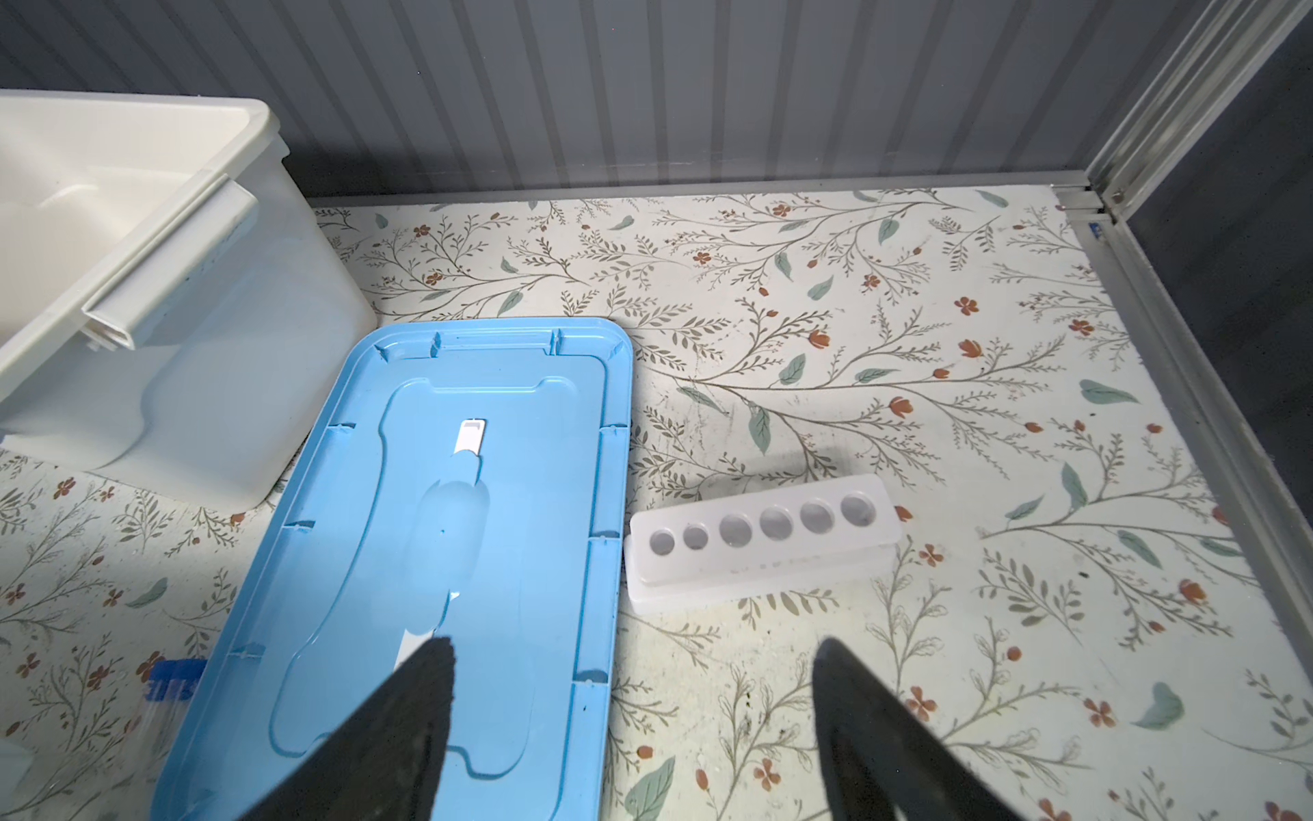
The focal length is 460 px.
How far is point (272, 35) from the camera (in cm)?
43.6
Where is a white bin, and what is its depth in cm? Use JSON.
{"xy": [171, 295], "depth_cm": 23.3}
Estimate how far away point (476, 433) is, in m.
0.348
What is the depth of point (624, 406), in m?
0.345
